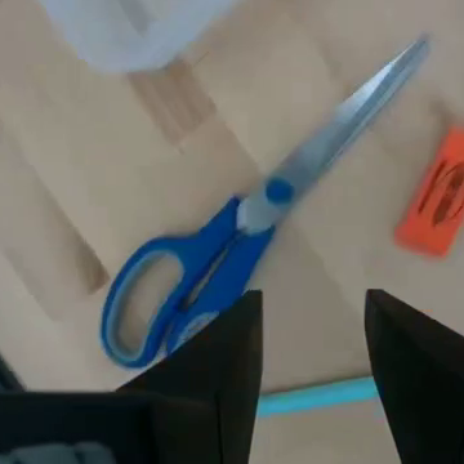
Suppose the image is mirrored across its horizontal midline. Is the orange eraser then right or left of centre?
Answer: Right
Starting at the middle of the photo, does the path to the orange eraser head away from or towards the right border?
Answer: Towards
